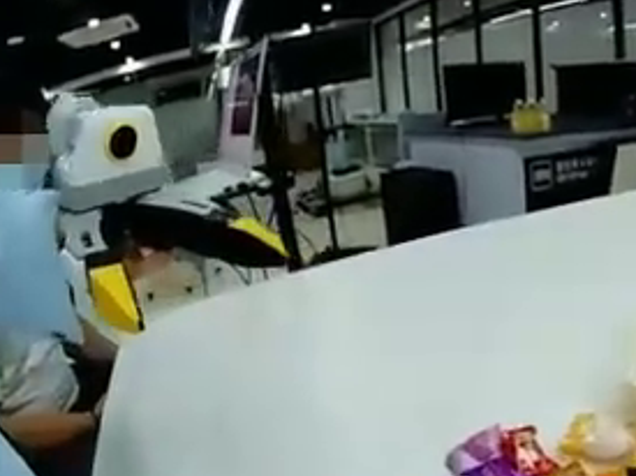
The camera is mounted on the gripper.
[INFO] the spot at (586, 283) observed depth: 48.9 centimeters
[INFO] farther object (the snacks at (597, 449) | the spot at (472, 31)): the spot at (472, 31)
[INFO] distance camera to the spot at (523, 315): 45.3 centimeters
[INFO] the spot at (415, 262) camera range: 67.6 centimeters
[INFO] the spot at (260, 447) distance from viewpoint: 34.9 centimeters
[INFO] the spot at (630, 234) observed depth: 62.1 centimeters
